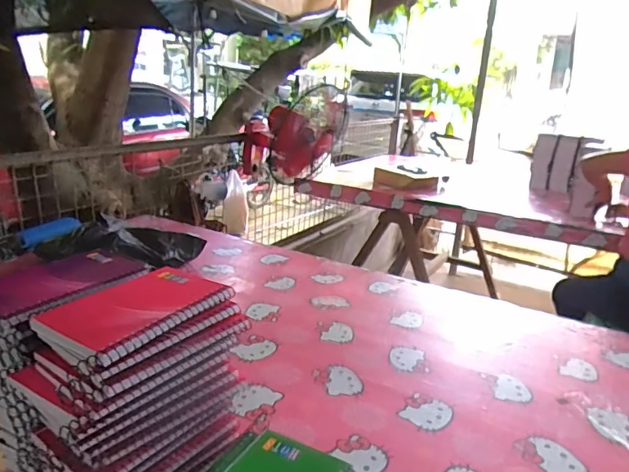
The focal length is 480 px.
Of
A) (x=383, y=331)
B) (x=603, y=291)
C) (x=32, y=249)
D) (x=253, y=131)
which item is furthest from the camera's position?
(x=253, y=131)

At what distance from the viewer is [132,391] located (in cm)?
33.9

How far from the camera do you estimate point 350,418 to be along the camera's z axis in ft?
2.304

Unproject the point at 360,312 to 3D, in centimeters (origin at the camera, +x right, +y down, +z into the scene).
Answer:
(9.8, 16.2, 101.9)

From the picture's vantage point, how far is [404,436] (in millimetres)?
670

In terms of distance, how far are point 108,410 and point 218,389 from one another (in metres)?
0.104

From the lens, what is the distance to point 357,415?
2.326ft

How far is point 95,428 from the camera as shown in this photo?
32.3 centimetres

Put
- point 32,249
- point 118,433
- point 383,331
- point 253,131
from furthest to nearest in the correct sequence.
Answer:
point 253,131 > point 32,249 > point 383,331 > point 118,433

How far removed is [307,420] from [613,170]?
1533 millimetres

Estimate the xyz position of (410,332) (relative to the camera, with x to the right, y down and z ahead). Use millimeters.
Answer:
(191, 193, 954)

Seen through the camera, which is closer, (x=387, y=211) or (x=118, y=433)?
(x=118, y=433)

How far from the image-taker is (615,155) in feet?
5.400

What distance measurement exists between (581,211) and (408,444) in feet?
5.409

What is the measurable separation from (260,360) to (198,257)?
0.476 meters

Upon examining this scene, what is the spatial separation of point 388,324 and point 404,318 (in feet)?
0.158

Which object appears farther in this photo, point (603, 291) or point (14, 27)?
point (14, 27)

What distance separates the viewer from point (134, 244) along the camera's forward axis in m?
1.124

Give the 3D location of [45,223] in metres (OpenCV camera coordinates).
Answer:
(-0.787, -0.037, 1.401)

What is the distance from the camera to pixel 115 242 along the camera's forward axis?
3.651 feet

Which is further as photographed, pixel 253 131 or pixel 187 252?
pixel 253 131

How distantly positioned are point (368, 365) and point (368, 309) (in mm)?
214

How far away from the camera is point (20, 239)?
1196 millimetres
